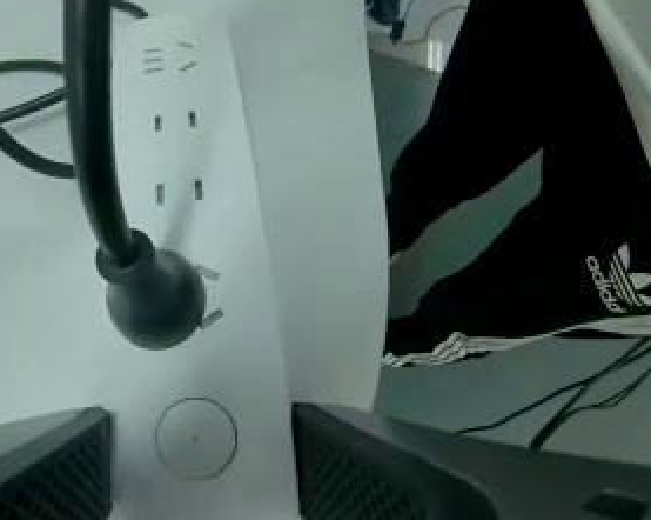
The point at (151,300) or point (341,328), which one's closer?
point at (151,300)

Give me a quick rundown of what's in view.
A white power strip lies on a pale surface with a dark plug and thick cable at one of its outlets, and dark gripper fingers show at the bottom. On the right, someone in black pants is partly visible, with some thin cables on the floor nearby.

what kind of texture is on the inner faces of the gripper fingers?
They have a crisscross, diamond-like grid texture.

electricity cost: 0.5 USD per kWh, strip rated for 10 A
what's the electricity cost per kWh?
0.5 USD per kWh

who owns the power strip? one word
Unknown

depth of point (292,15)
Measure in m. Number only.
0.202

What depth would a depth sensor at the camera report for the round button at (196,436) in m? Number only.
0.086

